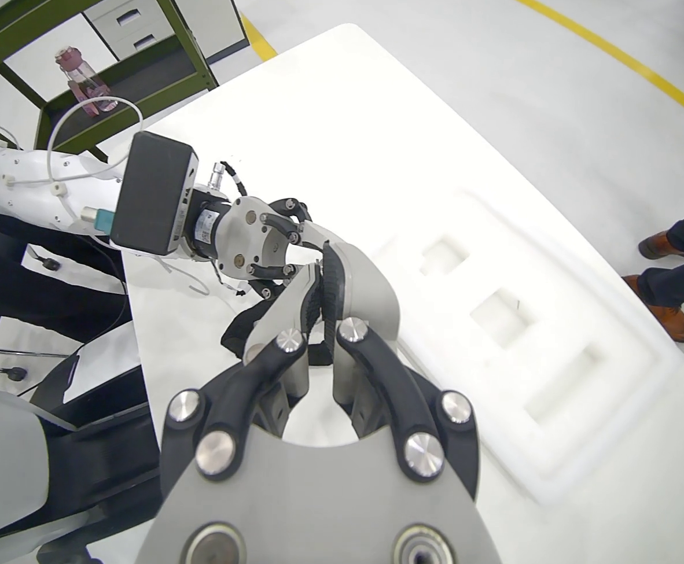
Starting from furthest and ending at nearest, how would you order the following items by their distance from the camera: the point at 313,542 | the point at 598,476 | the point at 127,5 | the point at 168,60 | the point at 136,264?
the point at 127,5 → the point at 168,60 → the point at 136,264 → the point at 598,476 → the point at 313,542

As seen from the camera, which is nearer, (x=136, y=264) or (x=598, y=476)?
(x=598, y=476)

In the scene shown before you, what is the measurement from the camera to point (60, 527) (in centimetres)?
41.0

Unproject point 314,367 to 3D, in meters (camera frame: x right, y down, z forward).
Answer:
(-0.038, 0.106, 0.345)

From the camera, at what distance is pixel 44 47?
199.1 centimetres

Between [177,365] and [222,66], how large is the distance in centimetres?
196.8

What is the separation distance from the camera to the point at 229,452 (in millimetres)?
58

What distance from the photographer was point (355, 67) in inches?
19.15

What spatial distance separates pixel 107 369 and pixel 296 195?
63.1cm

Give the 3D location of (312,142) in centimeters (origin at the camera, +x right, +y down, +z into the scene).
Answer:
(-5.4, -23.2, 44.7)

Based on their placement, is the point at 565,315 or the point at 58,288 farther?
the point at 58,288

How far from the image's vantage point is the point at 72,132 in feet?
2.74

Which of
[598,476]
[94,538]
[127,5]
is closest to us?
[598,476]

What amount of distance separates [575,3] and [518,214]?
2098 millimetres

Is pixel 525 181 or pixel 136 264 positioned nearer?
pixel 525 181

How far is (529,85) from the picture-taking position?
1.19m

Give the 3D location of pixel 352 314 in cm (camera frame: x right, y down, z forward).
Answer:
(0.2, 1.2, 9.7)

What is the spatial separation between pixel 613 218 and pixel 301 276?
4.326 ft

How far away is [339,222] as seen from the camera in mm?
395

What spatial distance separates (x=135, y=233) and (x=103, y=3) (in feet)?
6.29

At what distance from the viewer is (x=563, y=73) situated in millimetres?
1179

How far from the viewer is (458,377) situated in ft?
0.93

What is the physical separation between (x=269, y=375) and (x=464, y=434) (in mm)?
52
